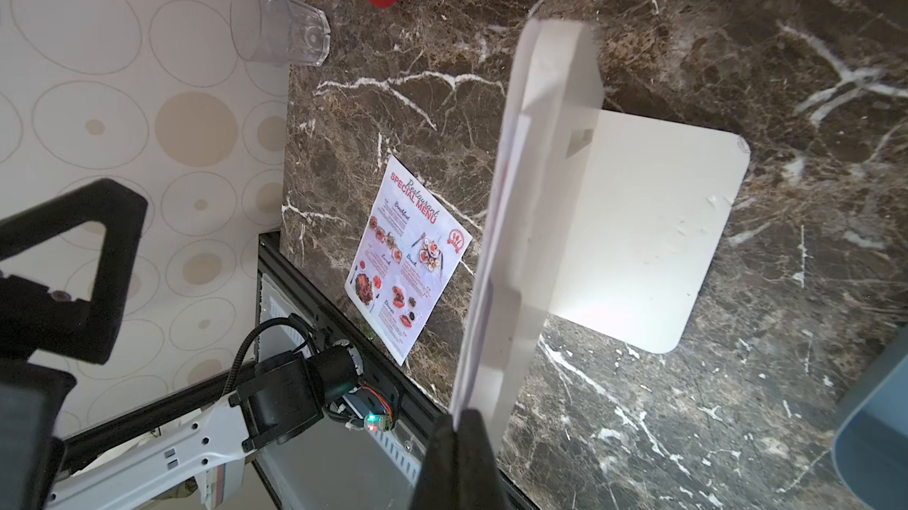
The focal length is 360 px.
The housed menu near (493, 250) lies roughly two inches from the fingertips.
